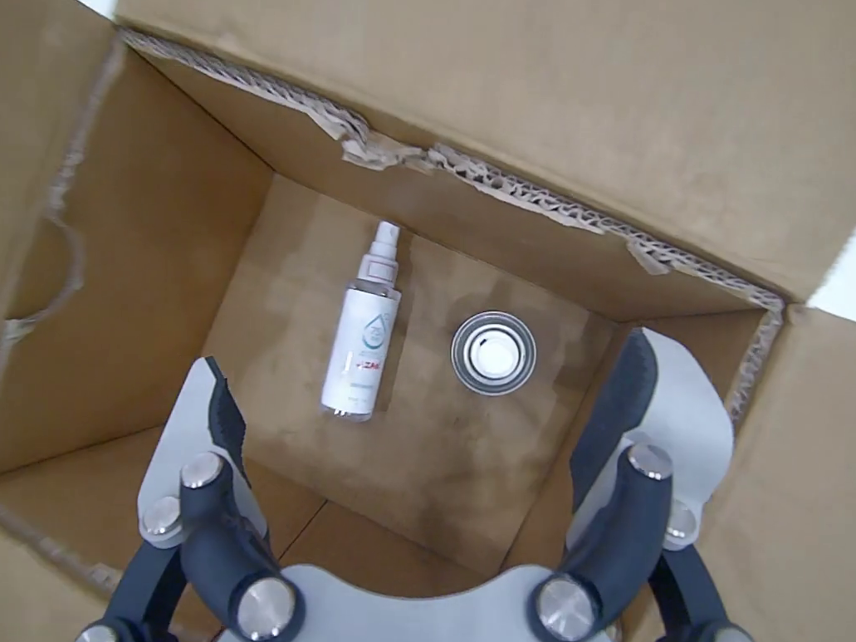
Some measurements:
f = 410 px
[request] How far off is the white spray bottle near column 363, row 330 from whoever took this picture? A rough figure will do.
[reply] 28 cm.
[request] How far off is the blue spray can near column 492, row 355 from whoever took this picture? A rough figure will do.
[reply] 29 cm.
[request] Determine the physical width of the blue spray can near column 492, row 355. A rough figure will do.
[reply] 6 cm.
